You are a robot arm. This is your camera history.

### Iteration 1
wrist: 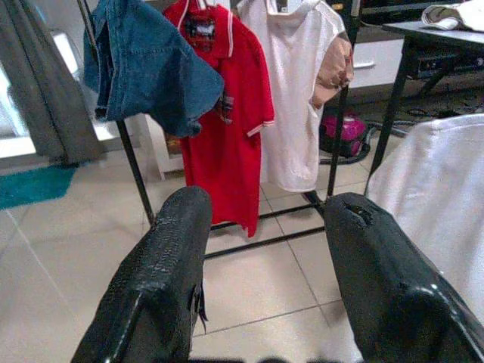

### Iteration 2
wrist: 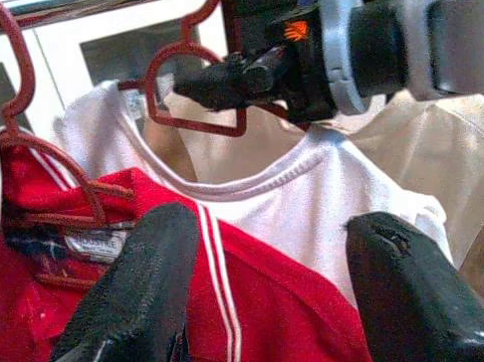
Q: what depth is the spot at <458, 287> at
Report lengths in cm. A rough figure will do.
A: 7
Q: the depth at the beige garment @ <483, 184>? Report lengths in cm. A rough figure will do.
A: 35
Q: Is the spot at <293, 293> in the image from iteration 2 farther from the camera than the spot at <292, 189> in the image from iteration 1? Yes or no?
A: No.
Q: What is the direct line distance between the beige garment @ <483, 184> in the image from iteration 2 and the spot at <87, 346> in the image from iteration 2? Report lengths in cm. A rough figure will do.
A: 37
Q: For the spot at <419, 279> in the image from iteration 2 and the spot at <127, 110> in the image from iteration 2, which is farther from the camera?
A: spot at <127, 110> in the image from iteration 2
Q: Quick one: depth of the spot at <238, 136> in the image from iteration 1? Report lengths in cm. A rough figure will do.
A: 84
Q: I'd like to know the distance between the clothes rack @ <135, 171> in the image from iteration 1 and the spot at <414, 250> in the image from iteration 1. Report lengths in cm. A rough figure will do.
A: 88
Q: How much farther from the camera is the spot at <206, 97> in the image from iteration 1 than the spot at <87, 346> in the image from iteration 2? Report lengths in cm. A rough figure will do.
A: 66
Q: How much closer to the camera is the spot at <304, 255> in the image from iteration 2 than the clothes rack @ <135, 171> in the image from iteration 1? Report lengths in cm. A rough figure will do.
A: 61
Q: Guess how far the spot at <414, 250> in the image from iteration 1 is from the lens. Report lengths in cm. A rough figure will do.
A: 7
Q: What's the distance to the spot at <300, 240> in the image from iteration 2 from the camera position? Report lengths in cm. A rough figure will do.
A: 26
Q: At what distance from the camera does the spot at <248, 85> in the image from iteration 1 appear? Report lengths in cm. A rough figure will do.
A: 74
